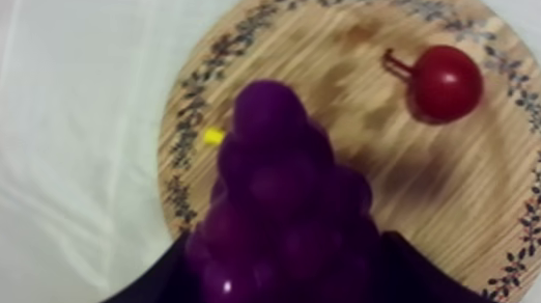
depth at the surface at (306, 47) (millimetres): 293
the board seen at (398, 171) depth (millimetres): 288
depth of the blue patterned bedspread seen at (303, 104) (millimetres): no blue patterned bedspread in this image
d(the surface at (492, 98), the surface at (23, 158)) (millimetres): 470
